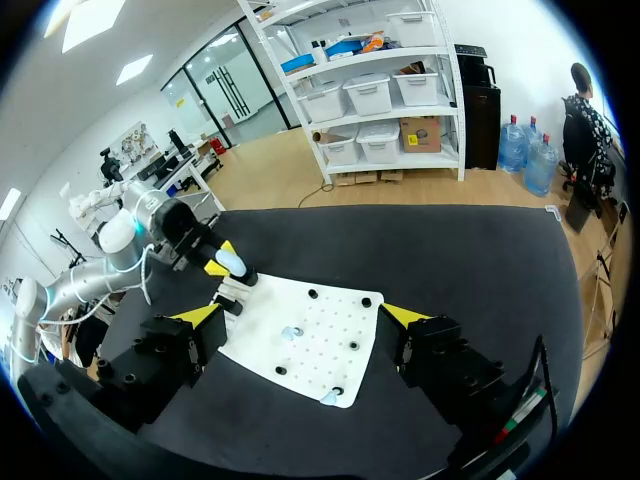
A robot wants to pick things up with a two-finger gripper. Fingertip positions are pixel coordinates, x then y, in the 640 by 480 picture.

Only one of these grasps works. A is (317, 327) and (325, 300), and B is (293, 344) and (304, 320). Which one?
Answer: B

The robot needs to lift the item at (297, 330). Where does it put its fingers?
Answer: [[290, 344], [302, 319]]

